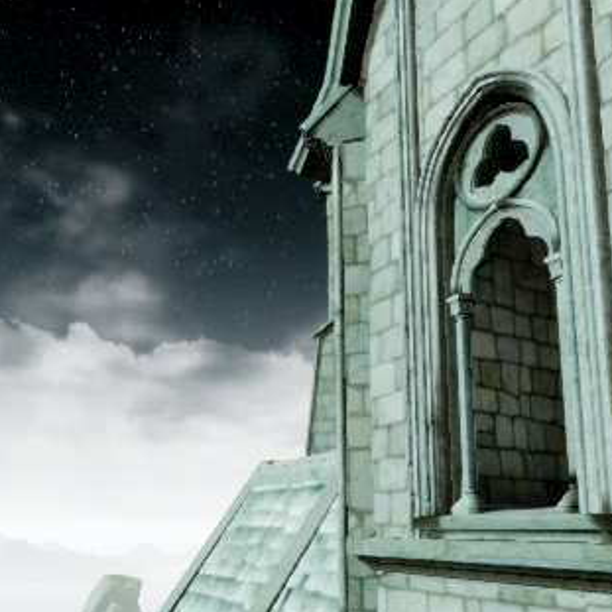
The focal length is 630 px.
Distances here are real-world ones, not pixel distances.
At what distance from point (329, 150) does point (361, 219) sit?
1065mm

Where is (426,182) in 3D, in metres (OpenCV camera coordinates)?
(1.16, -1.18, 7.21)

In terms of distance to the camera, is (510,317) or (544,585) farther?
(510,317)

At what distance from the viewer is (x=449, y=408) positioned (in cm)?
642

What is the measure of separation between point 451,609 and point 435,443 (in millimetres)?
1556

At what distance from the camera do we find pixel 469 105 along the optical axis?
6.99 m

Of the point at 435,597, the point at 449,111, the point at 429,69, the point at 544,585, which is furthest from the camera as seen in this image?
the point at 429,69

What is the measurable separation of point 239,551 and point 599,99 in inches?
450

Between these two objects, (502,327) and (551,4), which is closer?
(551,4)

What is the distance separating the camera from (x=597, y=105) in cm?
570

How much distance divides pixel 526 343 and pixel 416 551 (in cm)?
370

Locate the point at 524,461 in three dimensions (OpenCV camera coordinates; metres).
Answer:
(2.61, 1.97, 8.00)

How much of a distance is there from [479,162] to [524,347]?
109 inches

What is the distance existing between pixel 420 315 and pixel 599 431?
2.22m

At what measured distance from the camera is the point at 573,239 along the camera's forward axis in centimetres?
561

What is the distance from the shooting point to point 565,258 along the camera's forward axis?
5.64 metres

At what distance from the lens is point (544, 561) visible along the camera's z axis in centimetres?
485

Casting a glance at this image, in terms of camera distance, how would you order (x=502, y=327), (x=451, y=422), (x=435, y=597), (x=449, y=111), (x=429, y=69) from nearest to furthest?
(x=435, y=597)
(x=451, y=422)
(x=449, y=111)
(x=429, y=69)
(x=502, y=327)

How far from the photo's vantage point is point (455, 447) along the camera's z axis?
6239 mm

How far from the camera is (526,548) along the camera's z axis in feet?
16.4

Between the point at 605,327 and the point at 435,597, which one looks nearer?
the point at 605,327

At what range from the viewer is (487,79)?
6.82 metres

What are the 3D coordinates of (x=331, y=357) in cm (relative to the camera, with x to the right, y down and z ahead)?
(59, 149, 1723)
